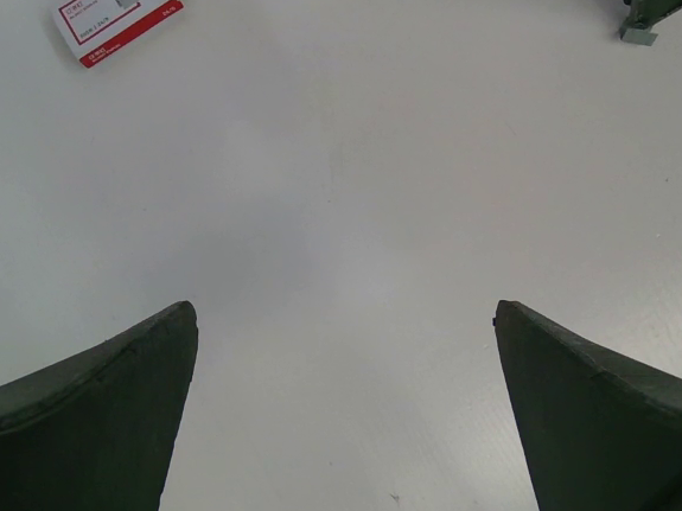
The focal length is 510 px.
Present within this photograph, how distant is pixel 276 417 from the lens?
0.957 ft

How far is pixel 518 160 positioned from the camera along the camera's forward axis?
28.4 cm

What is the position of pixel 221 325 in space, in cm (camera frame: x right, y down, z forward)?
(-6.9, 4.0, 29.7)

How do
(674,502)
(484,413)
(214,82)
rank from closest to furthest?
(674,502), (484,413), (214,82)

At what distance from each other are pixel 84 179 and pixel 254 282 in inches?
4.74

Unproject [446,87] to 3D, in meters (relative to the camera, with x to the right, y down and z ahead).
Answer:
(0.060, -0.096, 0.289)

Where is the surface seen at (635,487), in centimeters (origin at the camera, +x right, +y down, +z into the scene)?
(4.5, 3.6, 7.7)

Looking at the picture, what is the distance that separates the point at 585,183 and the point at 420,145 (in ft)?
0.308

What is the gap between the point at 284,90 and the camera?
29.8cm

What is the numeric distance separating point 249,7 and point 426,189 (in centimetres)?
15.0

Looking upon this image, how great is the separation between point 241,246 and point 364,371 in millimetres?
101

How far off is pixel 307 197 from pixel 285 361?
0.094 metres

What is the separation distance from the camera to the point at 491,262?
28.4cm

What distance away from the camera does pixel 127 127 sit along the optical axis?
306mm

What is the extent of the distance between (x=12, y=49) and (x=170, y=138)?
0.381ft

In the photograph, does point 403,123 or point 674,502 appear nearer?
point 674,502

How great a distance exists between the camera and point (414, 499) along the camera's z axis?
0.282m

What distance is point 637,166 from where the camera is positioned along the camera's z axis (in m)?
0.278

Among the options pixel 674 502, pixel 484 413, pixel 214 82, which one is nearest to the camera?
pixel 674 502

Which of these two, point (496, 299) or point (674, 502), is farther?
point (496, 299)

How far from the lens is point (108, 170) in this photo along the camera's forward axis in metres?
0.306

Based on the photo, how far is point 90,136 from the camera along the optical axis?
0.308 metres
